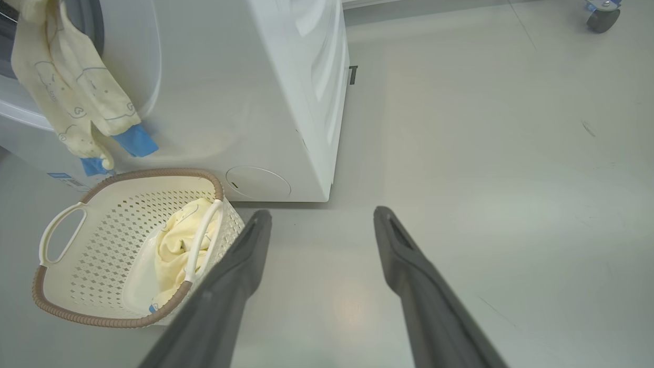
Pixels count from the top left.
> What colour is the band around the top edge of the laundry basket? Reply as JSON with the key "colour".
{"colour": "brown"}
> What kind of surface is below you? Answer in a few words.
A smooth, light grey floor.
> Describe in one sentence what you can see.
A pale garment with blue ends hangs from the open front of a white machine, above a basket holding pale yellow cloth, with two dark gripper fingers in the foreground.
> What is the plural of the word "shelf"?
The plural of "shelf" is "shelves".
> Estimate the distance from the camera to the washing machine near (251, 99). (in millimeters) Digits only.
269
